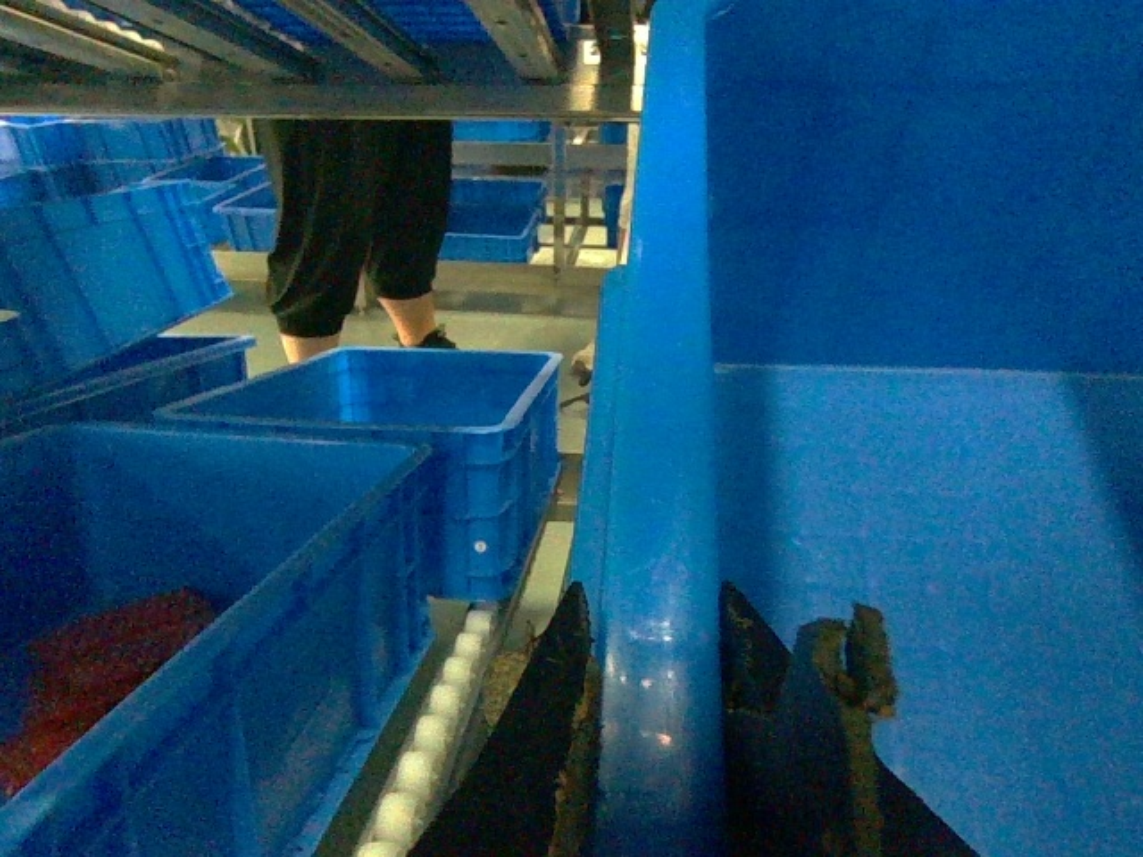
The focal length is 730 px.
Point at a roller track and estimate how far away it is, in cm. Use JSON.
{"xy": [438, 715], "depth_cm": 52.3}
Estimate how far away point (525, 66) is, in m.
0.753
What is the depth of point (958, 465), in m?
0.282
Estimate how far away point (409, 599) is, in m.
0.552
